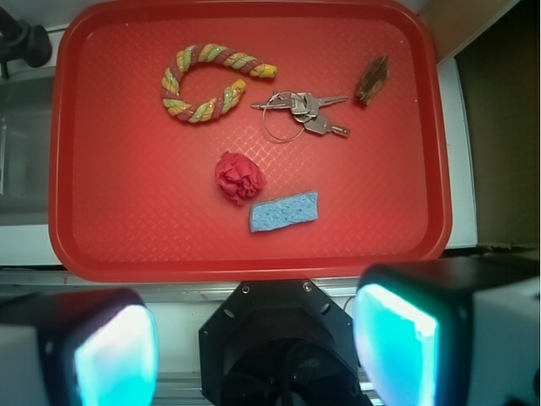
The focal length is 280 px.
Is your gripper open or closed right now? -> My gripper is open, with its two fingers wide apart.
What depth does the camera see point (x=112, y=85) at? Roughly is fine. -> It's 29 cm away.
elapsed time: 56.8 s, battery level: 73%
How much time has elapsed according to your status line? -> The elapsed time is 56.8 s.
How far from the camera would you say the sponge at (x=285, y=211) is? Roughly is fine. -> Roughly 27 cm from the viewpoint.
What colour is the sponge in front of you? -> The sponge is light blue.
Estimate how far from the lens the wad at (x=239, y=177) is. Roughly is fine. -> Roughly 25 cm.
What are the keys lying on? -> A red plastic tray.
